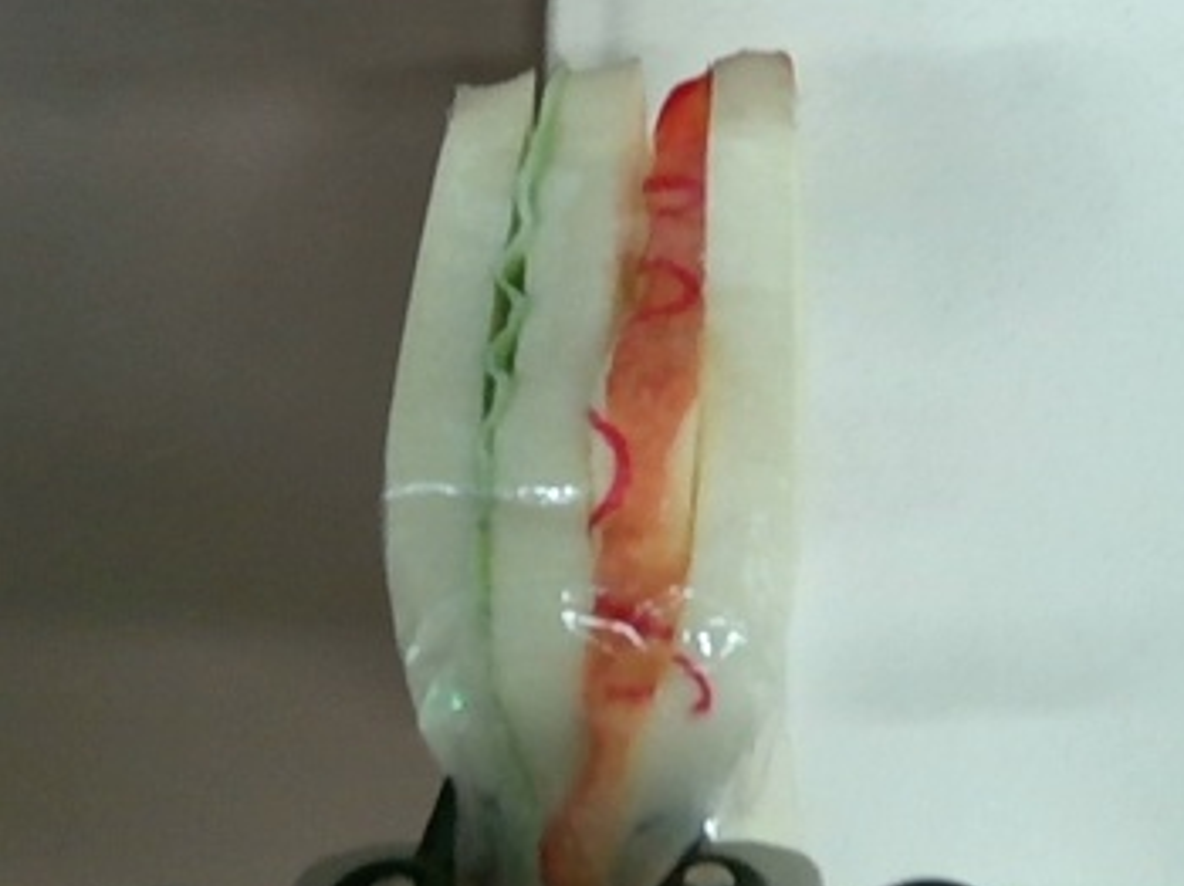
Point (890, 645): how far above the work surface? Its height is 0.0 centimeters.
